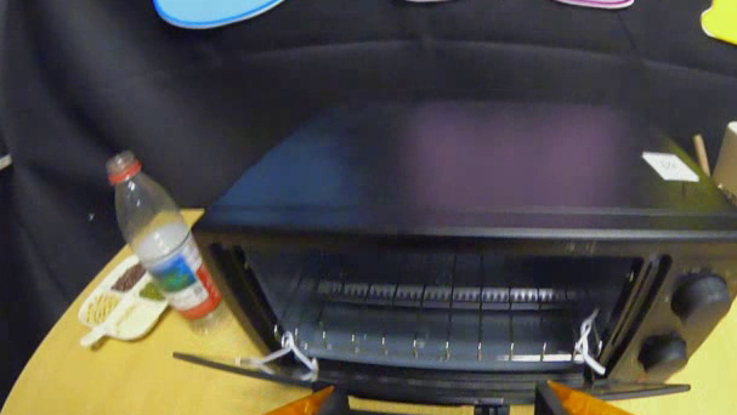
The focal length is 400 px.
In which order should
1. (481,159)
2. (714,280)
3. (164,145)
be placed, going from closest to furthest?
(714,280) → (481,159) → (164,145)

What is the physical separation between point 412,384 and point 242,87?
0.550 m

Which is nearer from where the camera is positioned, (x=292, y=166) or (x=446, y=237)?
(x=446, y=237)

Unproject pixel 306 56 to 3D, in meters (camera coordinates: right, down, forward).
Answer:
(-0.102, -0.260, 0.561)

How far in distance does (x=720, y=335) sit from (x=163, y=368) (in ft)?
1.788

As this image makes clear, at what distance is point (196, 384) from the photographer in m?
0.307

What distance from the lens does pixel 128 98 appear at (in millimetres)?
620

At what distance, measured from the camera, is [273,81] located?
0.588 meters

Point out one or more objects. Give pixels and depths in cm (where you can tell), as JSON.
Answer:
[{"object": "wire rack", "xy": [436, 312]}, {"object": "black toaster oven", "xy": [485, 191], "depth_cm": 20.0}, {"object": "water bottle", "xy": [163, 239]}]

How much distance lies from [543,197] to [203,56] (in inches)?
23.56

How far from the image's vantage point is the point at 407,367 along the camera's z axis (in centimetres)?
26.5

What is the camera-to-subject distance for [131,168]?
0.289 metres

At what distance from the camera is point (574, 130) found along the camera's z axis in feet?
0.881

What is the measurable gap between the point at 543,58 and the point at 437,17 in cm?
17.1

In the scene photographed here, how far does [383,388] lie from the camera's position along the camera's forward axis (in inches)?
10.27

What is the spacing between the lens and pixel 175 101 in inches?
24.35

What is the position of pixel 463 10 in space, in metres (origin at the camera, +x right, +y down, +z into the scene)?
(0.119, -0.326, 0.493)

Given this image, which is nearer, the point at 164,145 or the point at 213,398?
the point at 213,398
